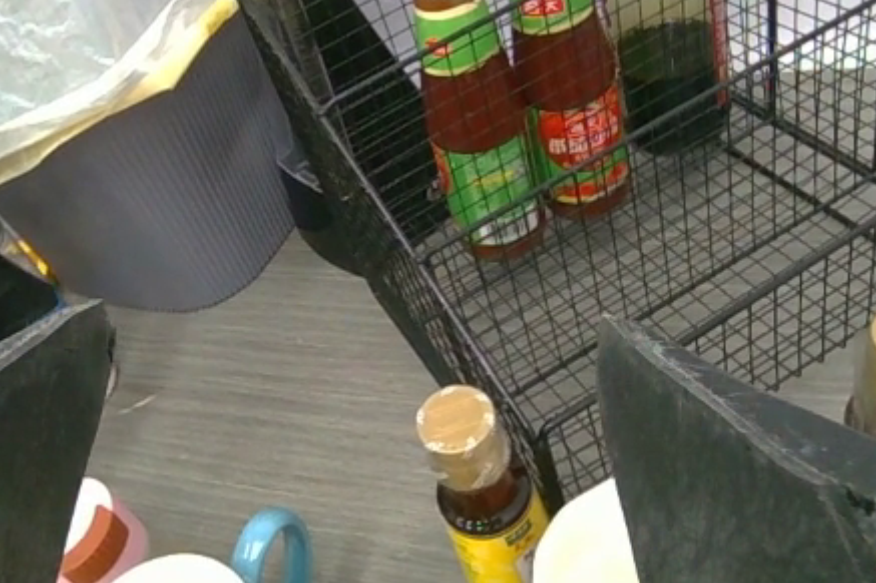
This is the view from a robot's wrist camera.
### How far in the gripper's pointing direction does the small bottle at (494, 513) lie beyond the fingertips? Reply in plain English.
About 40 millimeters along the axis.

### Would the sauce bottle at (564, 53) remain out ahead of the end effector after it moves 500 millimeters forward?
nope

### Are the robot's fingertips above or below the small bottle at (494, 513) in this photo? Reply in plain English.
The robot's fingertips appear above the small bottle at (494, 513) in the photo.

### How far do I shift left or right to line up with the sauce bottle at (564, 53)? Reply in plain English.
Looks like 101 millimeters to the right.

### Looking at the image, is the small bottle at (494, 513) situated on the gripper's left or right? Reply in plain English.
Right, as far as I can tell.

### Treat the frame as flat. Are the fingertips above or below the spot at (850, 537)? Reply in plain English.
The fingertips appear above the spot at (850, 537) in the frame.

